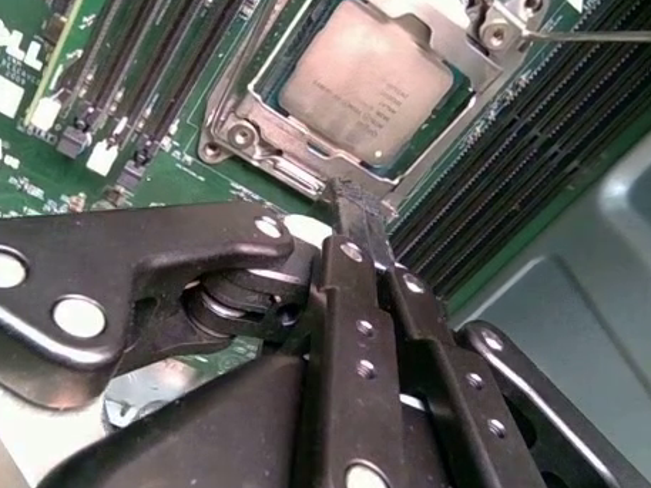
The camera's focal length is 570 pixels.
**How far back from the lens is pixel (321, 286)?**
104 millimeters

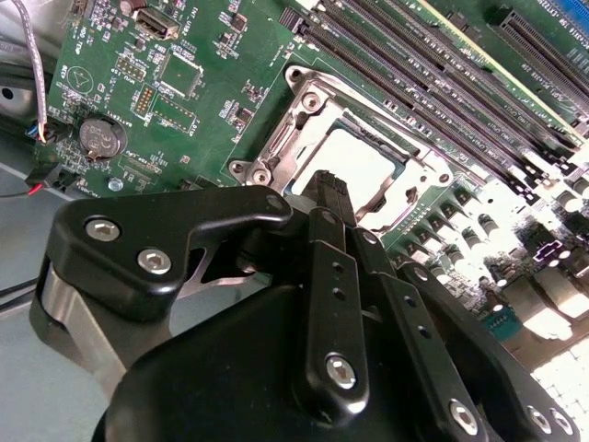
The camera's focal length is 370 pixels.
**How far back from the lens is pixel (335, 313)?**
78 millimeters

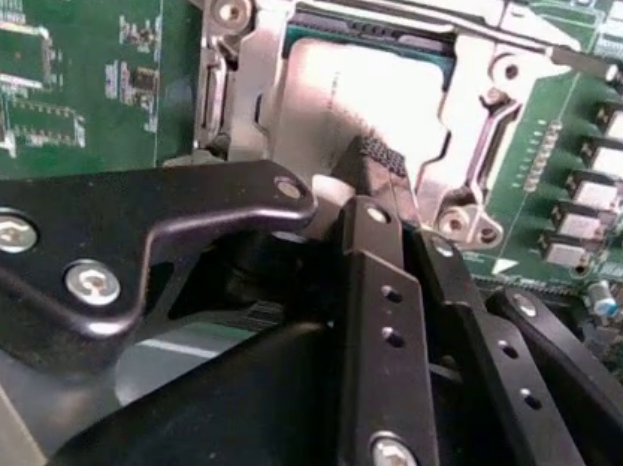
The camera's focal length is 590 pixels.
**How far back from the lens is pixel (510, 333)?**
100 millimeters

